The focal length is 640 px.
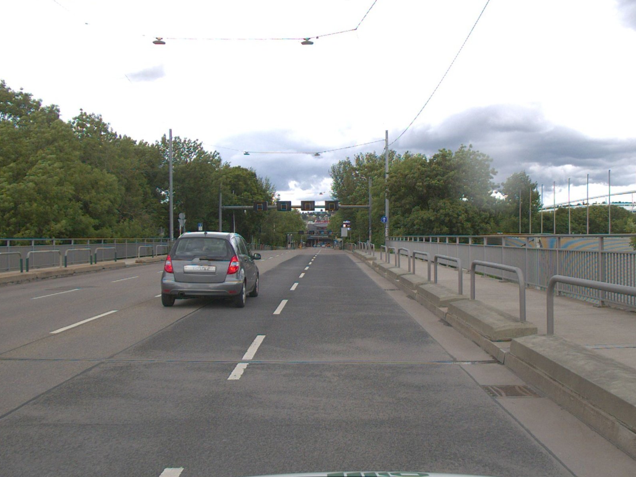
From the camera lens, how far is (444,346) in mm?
9162

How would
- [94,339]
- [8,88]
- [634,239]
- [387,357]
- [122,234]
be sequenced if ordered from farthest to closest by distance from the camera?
[8,88] > [122,234] > [634,239] > [94,339] > [387,357]

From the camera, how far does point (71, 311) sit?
43.0ft

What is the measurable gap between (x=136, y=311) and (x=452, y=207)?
39216 millimetres

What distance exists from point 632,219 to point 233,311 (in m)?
8.36

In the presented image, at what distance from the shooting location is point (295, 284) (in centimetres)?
2060

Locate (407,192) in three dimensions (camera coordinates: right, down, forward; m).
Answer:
(7.78, -3.77, 55.60)

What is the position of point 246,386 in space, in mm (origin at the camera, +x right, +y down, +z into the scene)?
(-738, 1460, 6694)

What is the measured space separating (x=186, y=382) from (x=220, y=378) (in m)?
0.38

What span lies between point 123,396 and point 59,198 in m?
32.8

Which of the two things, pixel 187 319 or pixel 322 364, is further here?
pixel 187 319

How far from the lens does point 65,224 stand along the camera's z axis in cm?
3571

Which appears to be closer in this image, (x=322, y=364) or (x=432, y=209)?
(x=322, y=364)

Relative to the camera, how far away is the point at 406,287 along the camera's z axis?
1822 cm

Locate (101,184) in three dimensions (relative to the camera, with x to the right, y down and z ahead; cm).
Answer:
(-1363, -324, 4111)

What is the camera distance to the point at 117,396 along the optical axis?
6266 millimetres

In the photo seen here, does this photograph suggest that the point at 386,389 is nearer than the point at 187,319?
Yes

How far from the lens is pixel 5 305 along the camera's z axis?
49.9 ft

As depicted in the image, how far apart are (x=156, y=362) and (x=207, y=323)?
3364 mm

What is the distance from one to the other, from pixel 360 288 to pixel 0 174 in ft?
82.6

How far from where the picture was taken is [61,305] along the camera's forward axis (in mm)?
14728

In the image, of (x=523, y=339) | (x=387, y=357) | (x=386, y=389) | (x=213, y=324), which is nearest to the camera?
(x=386, y=389)

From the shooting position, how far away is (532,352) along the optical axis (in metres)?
7.01
